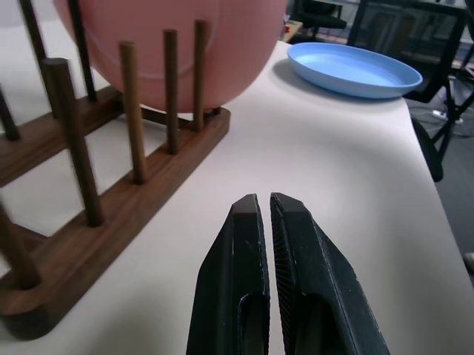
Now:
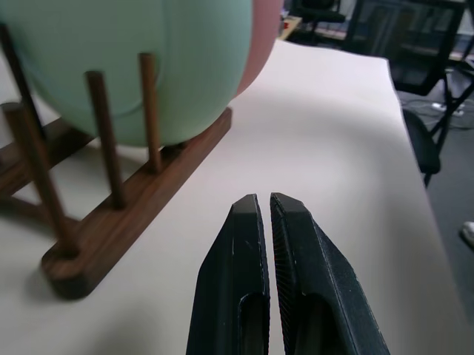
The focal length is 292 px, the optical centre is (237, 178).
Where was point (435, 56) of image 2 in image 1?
[436, 64]
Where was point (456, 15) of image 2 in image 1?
[459, 23]
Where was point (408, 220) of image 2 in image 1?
[423, 238]
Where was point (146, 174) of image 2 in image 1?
[128, 184]
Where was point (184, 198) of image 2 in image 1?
[173, 211]
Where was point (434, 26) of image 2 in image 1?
[434, 33]
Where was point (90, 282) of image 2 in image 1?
[53, 315]
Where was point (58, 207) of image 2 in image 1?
[9, 228]
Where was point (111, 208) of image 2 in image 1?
[85, 225]
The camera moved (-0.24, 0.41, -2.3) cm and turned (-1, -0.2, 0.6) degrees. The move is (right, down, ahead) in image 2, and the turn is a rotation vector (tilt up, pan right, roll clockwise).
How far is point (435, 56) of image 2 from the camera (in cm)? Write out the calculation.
In image 1: (436, 64)
Lens distortion: small
With the camera's turn undone = (436, 64) rotated by (1, 0.2, -0.6) degrees = (438, 56)
Disparity in x = 438 - 435 = 3 px, too small to triangulate
Estimated depth ≈ 106.9 cm
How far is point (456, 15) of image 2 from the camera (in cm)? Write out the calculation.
In image 1: (459, 23)
Lens distortion: small
With the camera's turn undone = (459, 23) rotated by (1, 0.2, -0.6) degrees = (461, 14)
Disparity in x = 461 - 456 = 5 px, too small to triangulate
Estimated depth ≈ 98.8 cm
